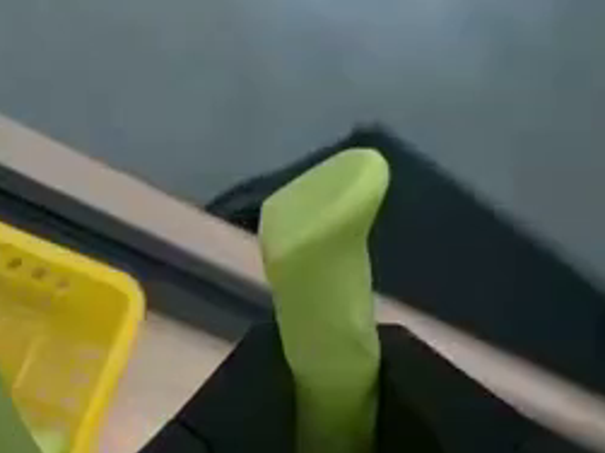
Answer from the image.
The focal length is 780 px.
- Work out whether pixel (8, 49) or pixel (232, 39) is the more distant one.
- pixel (232, 39)
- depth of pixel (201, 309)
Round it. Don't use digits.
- one foot
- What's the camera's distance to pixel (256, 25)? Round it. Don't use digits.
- four feet
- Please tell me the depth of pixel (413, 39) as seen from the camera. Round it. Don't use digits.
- five feet
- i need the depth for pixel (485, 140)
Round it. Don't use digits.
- five feet
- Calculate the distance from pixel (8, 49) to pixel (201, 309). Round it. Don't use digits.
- three feet
